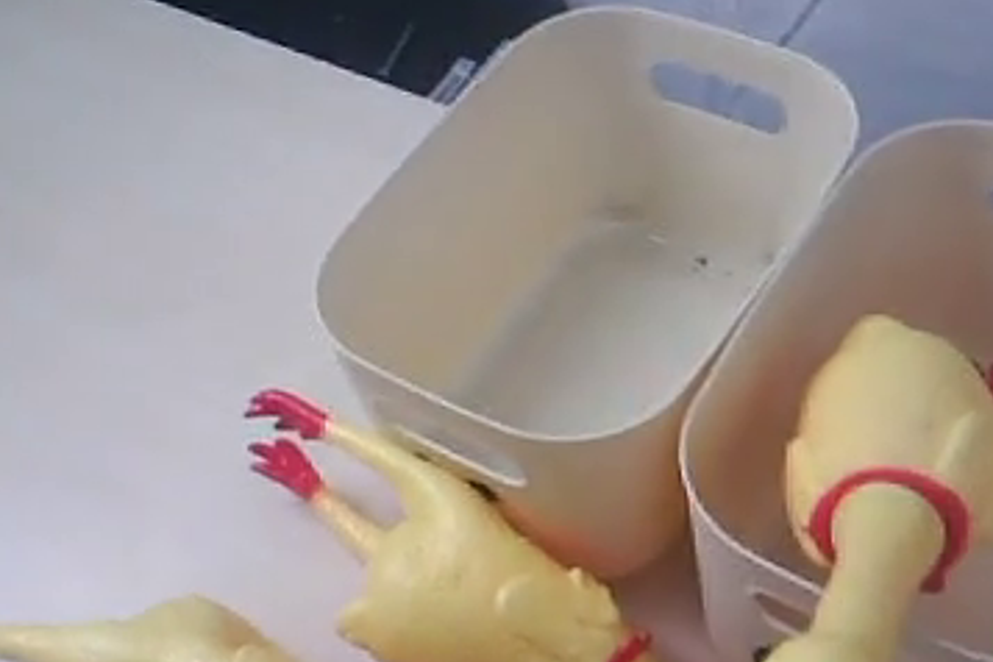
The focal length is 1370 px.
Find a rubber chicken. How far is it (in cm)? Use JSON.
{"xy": [905, 454], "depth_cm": 50.3}
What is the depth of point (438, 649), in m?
0.574
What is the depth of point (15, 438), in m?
0.756
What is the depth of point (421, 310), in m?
0.686
